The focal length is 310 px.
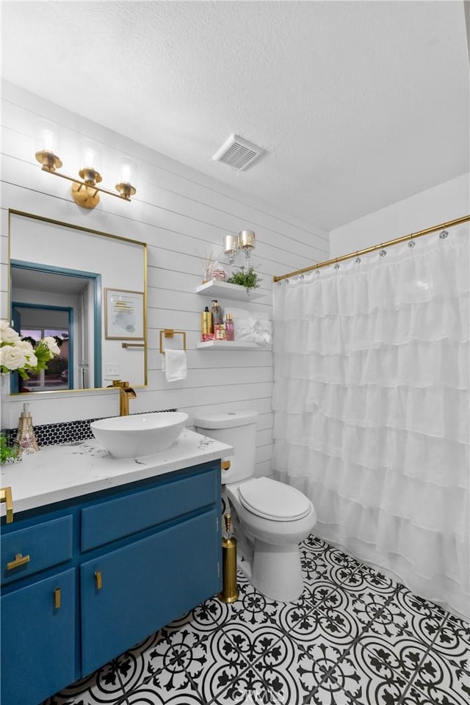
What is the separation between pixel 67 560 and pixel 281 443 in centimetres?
164

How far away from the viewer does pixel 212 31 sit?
1.21 metres

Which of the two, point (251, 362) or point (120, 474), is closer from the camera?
point (120, 474)

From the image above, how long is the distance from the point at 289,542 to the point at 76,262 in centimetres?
176

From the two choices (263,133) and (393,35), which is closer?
(393,35)

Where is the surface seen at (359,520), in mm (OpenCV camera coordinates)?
(765, 1031, 1906)

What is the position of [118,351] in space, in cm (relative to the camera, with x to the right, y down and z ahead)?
(-63, -1, 168)

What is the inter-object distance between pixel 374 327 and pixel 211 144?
1441 millimetres

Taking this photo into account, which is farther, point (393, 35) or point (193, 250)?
point (193, 250)

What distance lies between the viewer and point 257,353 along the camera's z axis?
7.87 feet

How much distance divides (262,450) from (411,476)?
3.49 feet

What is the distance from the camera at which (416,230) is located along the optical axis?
2289mm

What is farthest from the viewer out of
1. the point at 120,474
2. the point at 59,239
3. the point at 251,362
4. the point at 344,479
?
the point at 251,362

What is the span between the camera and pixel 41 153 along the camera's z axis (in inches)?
53.8

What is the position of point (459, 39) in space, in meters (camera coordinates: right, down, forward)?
(0.89, -1.24, 1.23)

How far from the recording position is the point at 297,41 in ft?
4.09

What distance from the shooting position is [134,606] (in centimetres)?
119

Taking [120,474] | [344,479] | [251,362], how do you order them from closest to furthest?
[120,474]
[344,479]
[251,362]

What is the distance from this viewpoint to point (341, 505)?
197 centimetres

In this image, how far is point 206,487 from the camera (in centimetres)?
139

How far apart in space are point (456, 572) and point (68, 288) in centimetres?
236

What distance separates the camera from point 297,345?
2.29 meters

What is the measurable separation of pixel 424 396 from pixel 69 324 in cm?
185
